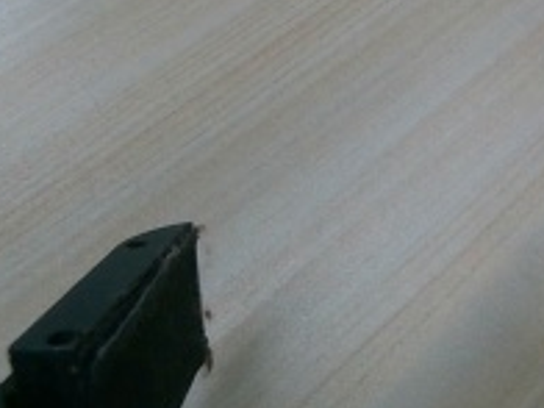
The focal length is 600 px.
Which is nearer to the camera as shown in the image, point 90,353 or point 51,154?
point 90,353

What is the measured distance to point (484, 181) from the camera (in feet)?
0.429

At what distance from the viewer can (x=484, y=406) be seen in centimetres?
11.0

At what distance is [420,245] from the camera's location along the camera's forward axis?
0.126 m

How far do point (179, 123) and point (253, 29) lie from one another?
0.106 feet

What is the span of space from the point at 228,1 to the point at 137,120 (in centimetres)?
4.1

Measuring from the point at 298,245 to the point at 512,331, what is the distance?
4.8 cm

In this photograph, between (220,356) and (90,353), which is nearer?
(90,353)

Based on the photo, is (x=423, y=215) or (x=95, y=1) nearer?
(x=423, y=215)

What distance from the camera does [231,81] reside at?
149 mm

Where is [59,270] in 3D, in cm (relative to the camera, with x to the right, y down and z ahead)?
(-4.3, 1.4, 13.2)

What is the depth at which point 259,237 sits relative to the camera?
5.15 inches

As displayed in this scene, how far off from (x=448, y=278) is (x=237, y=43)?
3.09 inches

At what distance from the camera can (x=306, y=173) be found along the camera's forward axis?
136 millimetres

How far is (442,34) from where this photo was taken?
0.150 meters

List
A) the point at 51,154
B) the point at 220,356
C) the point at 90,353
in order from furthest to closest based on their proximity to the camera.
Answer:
the point at 51,154
the point at 220,356
the point at 90,353

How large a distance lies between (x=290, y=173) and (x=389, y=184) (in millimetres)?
23

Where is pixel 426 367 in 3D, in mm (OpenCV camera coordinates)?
(30, 32, 115)

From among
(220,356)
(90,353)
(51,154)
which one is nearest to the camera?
(90,353)

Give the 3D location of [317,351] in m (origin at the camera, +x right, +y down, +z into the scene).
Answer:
(0.009, 0.029, 0.119)

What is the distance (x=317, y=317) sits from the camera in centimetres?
12.2

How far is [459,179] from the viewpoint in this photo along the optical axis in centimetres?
13.2

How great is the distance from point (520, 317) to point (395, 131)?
5.1 cm
